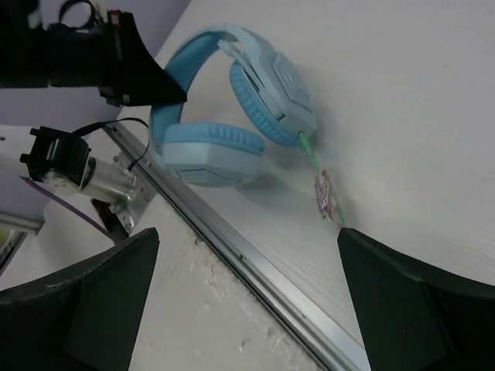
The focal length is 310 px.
[request] As seen in the frame, on which horizontal side of the fingertips is the ear cup at (258,114)?
[A] left
[B] right
[reply] B
[request] fingertips past the headphones at (205,154) after moving the gripper 3 inches forward?
[A] No
[B] Yes
[reply] A
[request] Gripper stays still; the headphones at (205,154) moves. Left or right in the image to align?
[A] right
[B] left
[reply] A
